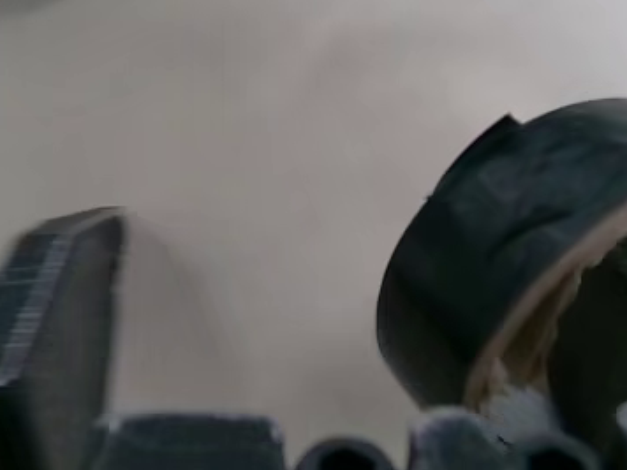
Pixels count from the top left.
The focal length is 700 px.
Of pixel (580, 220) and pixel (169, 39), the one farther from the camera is pixel (169, 39).
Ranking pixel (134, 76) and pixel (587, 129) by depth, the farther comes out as pixel (134, 76).
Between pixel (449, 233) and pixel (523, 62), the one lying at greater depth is pixel (523, 62).
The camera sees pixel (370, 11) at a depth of 0.120 meters.
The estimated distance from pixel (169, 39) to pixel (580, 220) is 0.073 meters.
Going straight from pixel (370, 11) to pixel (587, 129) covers 0.053 meters.
